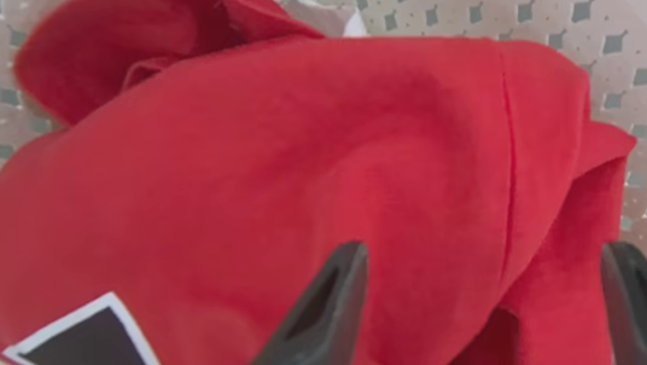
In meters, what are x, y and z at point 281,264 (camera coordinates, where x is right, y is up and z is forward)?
(-0.008, -0.017, 0.130)

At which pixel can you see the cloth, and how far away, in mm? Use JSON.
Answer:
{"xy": [286, 168], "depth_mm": 131}

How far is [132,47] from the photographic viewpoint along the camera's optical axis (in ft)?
0.587

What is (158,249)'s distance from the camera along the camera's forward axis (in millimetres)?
138

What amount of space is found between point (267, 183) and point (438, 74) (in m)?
0.043

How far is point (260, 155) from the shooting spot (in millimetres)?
132

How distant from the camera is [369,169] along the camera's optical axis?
0.398ft

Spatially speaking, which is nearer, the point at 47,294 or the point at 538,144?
the point at 538,144

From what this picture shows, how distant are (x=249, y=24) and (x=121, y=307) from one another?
74 mm

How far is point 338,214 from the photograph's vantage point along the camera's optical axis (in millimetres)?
120

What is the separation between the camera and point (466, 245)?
112mm

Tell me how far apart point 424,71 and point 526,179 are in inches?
1.17

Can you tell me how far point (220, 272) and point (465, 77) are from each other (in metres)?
0.066

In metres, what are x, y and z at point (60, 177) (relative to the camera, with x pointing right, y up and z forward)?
(-0.055, 0.001, 0.144)

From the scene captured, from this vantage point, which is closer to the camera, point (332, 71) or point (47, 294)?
point (332, 71)

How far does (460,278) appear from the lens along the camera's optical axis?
11.2cm

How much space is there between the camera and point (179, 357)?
0.464ft
